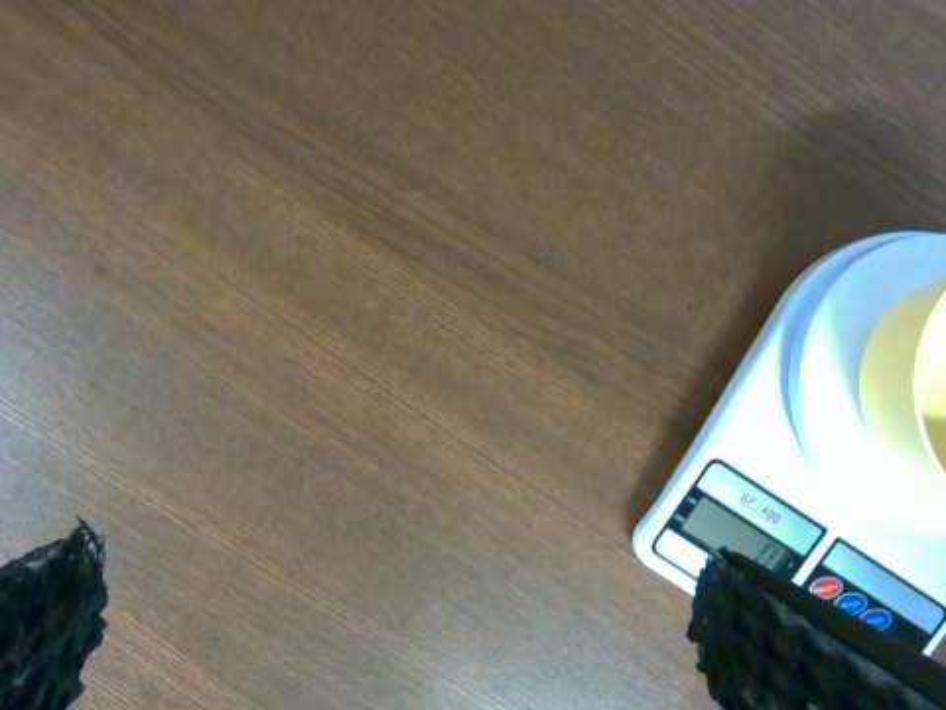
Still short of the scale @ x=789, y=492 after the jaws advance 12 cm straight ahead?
yep
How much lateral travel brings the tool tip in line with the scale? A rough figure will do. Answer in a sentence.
To line the gripper up with the scale, it needs to move 18 cm to the right.
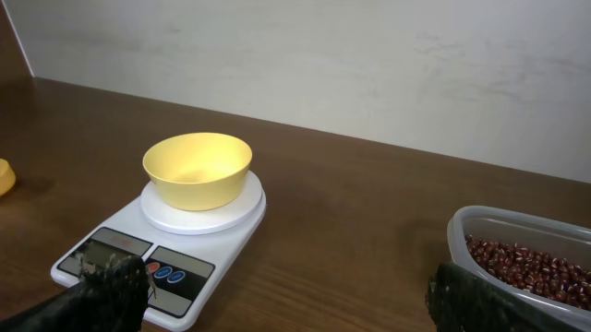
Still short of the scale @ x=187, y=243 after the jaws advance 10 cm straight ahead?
yep
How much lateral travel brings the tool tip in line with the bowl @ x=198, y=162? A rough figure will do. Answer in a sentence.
To line the gripper up with the bowl @ x=198, y=162, it needs to move 13 cm to the left.
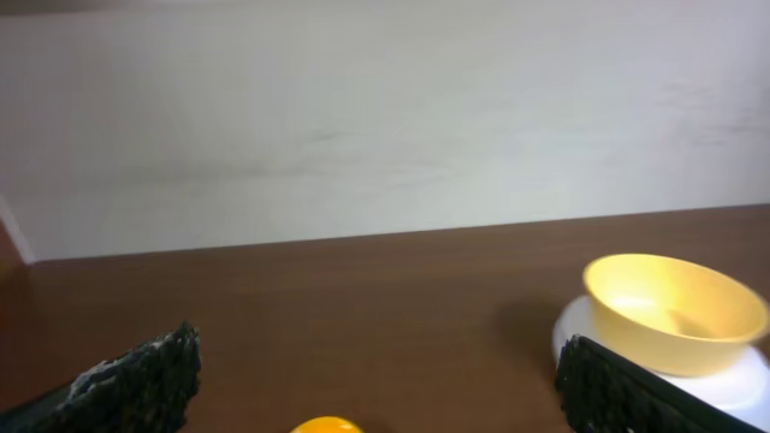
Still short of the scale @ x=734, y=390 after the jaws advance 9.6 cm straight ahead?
yep
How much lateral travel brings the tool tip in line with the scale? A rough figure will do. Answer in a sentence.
To line the gripper up with the scale, it needs to move 25 cm to the right.
